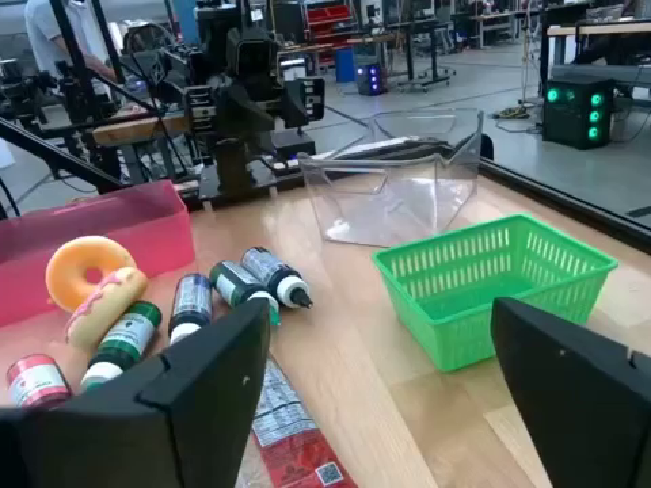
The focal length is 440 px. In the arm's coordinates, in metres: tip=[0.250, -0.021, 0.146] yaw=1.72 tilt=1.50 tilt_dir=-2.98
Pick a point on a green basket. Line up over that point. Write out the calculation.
Green basket: pixel (502, 258)
Where the gripper would land: below the picture
Offset right in the picture ≈ 0.115 m
Offset up in the picture ≈ 0.272 m
Picture right, in the arm's axes = (cos(yaw), sin(yaw)) = (cos(1.72), sin(1.72)) = (-0.149, 0.989)
Picture up, in the arm's axes = (-sin(yaw), cos(yaw)) = (-0.989, -0.149)
Move = offset right · picture right + offset up · picture up = 0.115 · (-0.149, 0.989) + 0.272 · (-0.989, -0.149) = (-0.286, 0.073) m
New position = tip + move = (0.250, -0.021) + (-0.286, 0.073) = (-0.036, 0.052) m
Length of the move = √((-0.286)² + 0.073²) = 0.295 m
Already lined up (within 0.02 m)? 0.295 ≥ 0.02, so no
